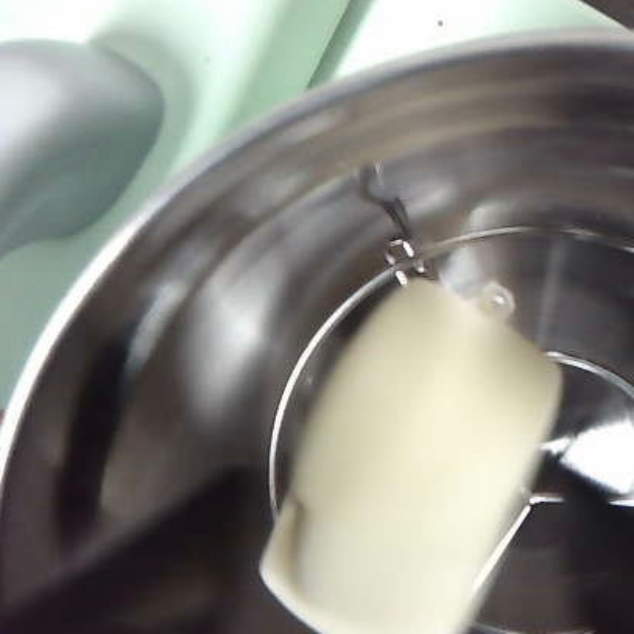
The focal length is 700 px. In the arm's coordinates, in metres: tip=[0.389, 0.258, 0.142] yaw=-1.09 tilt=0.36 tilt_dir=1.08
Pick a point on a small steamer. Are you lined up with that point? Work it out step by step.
Small steamer: pixel (566, 232)
Where the gripper would land: (402, 488)
Error right in the picture ~ 0.027 m
Error up in the picture ~ 0.046 m
Picture right, in the arm's axes = (cos(yaw), sin(yaw)) = (cos(-1.09), sin(-1.09)) = (0.462, -0.887)
Picture up, in the arm's axes = (-sin(yaw), cos(yaw)) = (0.887, 0.462)
Move = error right * picture right + error up * picture up = 0.027 * (0.462, -0.887) + 0.046 * (0.887, 0.462) = (0.053, -0.003) m
Goal = tip + move = (0.389, 0.258) + (0.053, -0.003) = (0.442, 0.255) m
Distance to move = sqrt(0.053**2 + (-0.003)**2) = 0.053 m
Lined up (within 0.02 m)? 0.053 >= 0.02, so no
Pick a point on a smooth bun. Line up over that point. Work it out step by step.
Smooth bun: pixel (408, 480)
Where the gripper would land: (402, 488)
Error right in the picture ~ 0.005 m
Error up in the picture ~ 0.008 m
Picture right, in the arm's axes = (cos(yaw), sin(yaw)) = (cos(-1.09), sin(-1.09)) = (0.462, -0.887)
Picture up, in the arm's axes = (-sin(yaw), cos(yaw)) = (0.887, 0.462)
Move = error right * picture right + error up * picture up = 0.005 * (0.462, -0.887) + 0.008 * (0.887, 0.462) = (0.009, -0.001) m
Goal = tip + move = (0.389, 0.258) + (0.009, -0.001) = (0.398, 0.257) m
Distance to move = sqrt(0.009**2 + (-0.001)**2) = 0.009 m
Lined up to begin with (within 0.02 m)? 0.009 < 0.02, so yes
